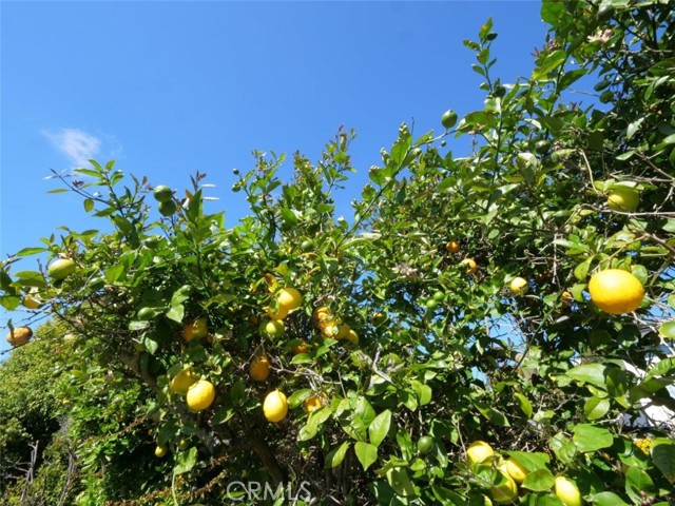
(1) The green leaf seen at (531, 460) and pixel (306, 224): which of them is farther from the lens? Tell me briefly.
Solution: Pixel (306, 224) lies farther out.
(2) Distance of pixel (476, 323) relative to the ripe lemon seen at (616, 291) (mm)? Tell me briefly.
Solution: It's about 398 millimeters.
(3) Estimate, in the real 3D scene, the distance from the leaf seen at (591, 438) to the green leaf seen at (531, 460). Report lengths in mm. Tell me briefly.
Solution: It's about 106 millimeters.
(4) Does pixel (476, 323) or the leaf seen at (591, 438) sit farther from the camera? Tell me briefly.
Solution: That's pixel (476, 323).
